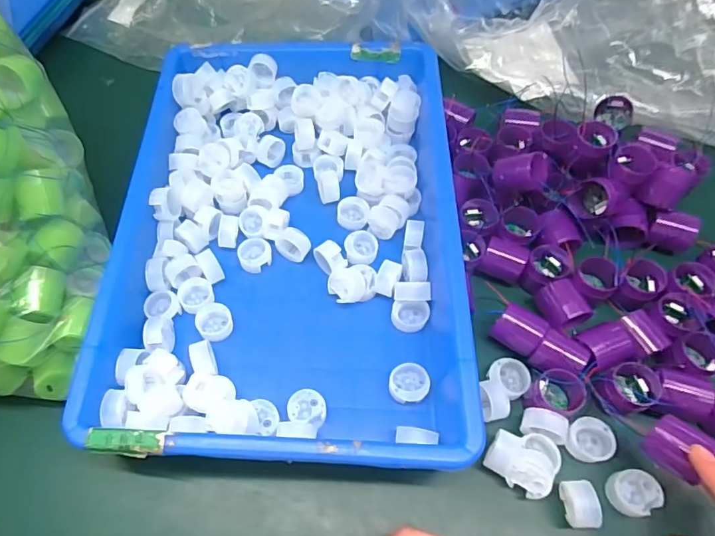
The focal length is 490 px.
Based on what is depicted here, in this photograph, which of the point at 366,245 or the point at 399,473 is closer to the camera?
the point at 399,473

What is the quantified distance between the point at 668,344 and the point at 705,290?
6.6 cm

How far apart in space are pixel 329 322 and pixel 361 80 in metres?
0.237

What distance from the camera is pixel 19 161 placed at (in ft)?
0.936

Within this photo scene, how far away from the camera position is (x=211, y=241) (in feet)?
1.293

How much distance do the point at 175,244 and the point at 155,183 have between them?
5.6cm

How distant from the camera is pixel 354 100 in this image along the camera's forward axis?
1.515 ft

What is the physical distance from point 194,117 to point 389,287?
236 mm

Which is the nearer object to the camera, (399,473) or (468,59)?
(399,473)

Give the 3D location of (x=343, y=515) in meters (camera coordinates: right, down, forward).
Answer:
(-0.011, 0.158, 0.309)

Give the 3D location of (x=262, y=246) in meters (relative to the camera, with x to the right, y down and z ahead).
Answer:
(-0.080, -0.017, 0.399)

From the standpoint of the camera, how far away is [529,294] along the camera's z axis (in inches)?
15.75

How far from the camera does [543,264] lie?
404 millimetres

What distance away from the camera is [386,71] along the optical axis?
475mm

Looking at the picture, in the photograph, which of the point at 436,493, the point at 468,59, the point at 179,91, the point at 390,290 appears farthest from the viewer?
the point at 468,59

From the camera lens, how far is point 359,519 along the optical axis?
1.016 feet

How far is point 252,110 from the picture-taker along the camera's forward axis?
46.0 cm

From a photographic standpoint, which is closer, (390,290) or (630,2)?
(390,290)

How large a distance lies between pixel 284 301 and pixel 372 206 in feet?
0.361

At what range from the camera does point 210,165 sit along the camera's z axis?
414 millimetres

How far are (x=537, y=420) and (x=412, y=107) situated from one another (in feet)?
0.909

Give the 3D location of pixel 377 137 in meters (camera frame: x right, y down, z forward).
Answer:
(0.014, -0.115, 0.450)

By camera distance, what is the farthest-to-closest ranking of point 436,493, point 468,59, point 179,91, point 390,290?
point 468,59 → point 179,91 → point 390,290 → point 436,493
